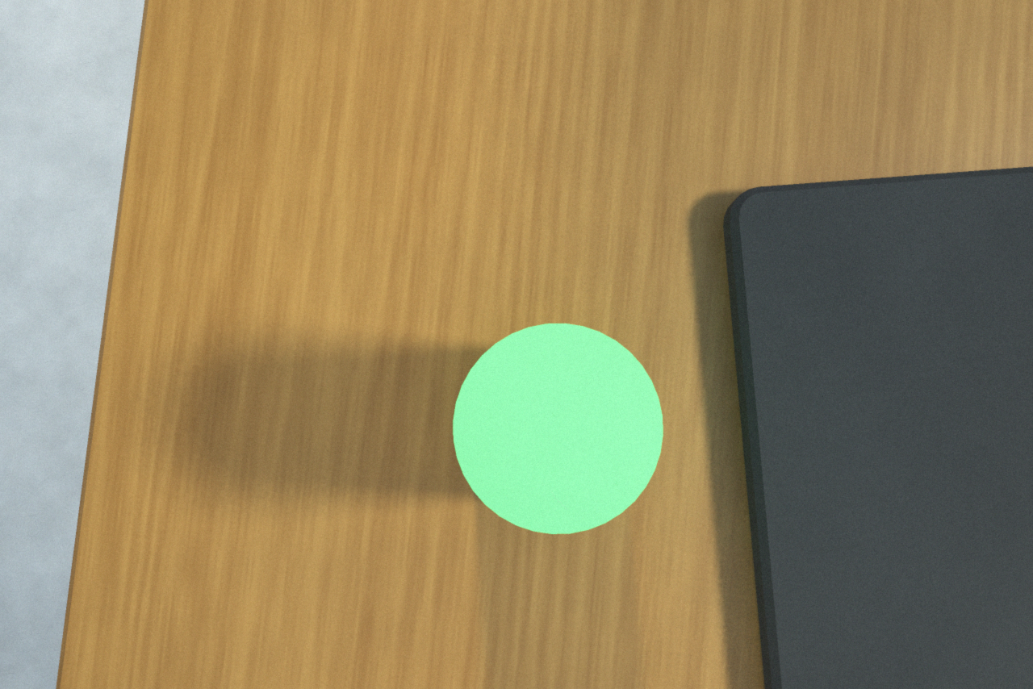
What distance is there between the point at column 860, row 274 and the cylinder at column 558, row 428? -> ~11.0 cm
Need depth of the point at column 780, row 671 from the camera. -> It's about 24.4 cm away.
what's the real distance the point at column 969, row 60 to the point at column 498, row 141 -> Approximately 13.2 cm.
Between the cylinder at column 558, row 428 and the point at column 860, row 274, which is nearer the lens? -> It looks like the cylinder at column 558, row 428 is nearer.
